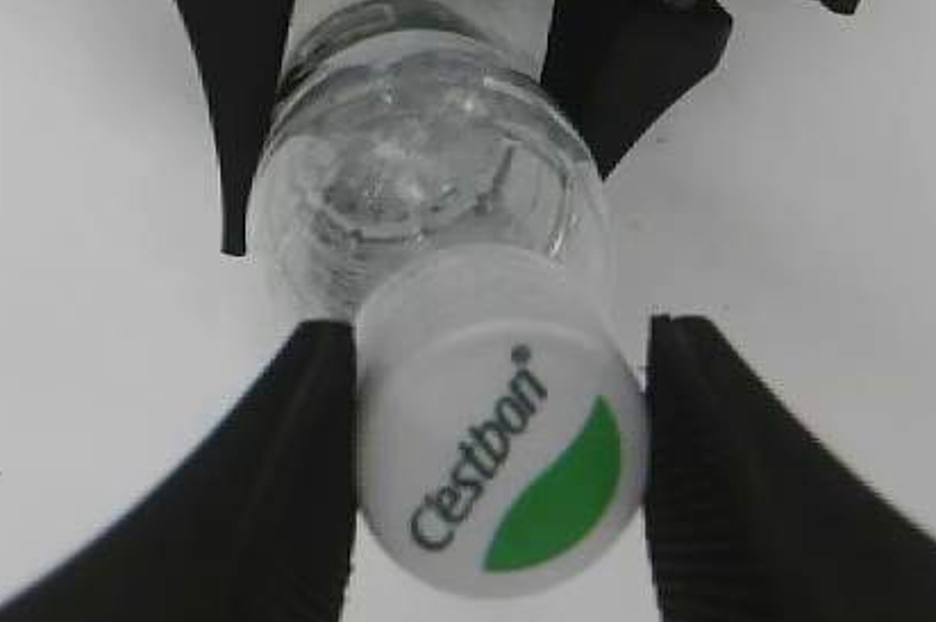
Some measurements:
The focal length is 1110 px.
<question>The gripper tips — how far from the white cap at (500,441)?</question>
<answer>0.4 inches</answer>
